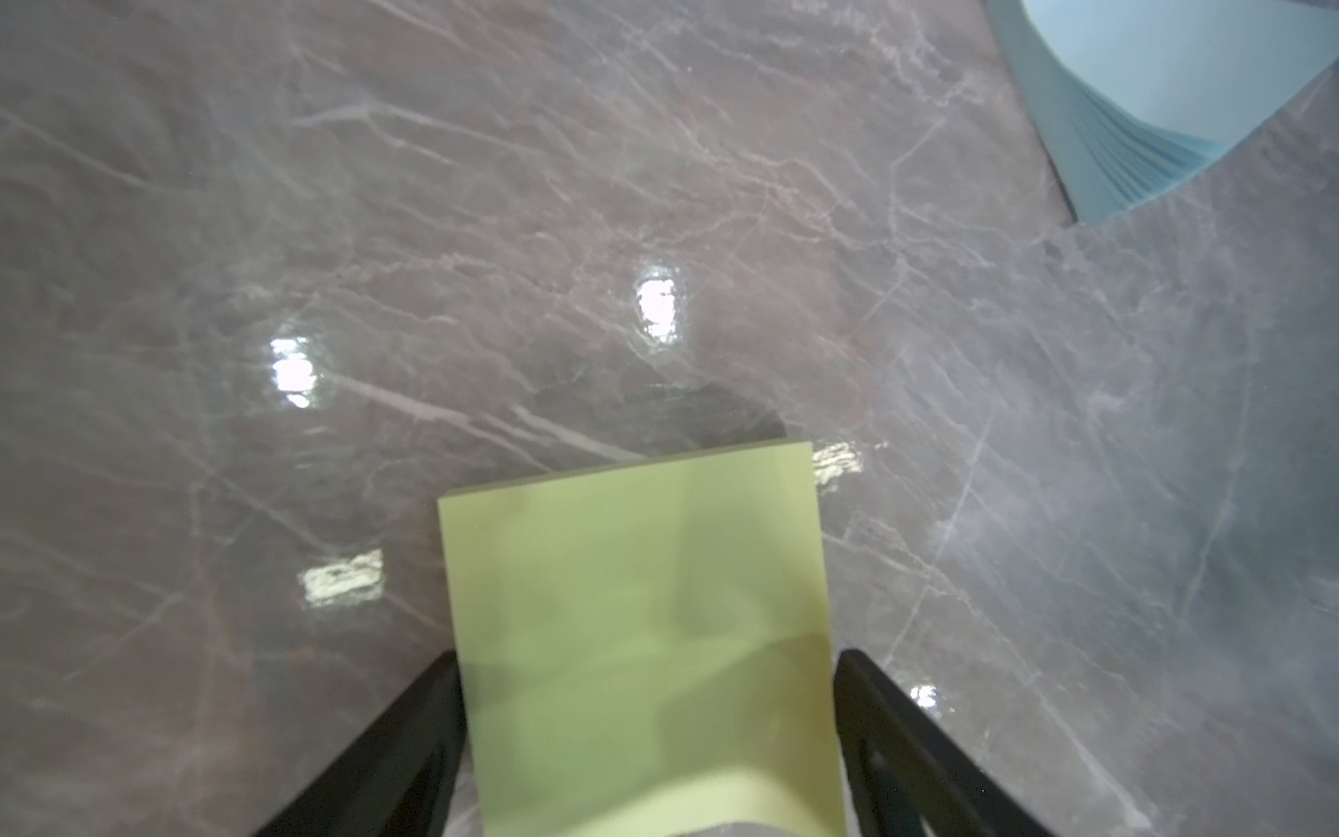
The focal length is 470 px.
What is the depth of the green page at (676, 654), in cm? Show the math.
Actual size ≈ 7.2 cm
Opposite edges: (463, 678), (828, 637)
Apparent size = √((828 − 463)² + (678 − 637)²) = 367 px
Depth = focal length × actual size / apparent size = 470 × 7.2 / 367 = 9.2 cm
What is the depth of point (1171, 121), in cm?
10.3
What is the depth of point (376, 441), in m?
0.092
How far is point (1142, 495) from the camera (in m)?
0.137
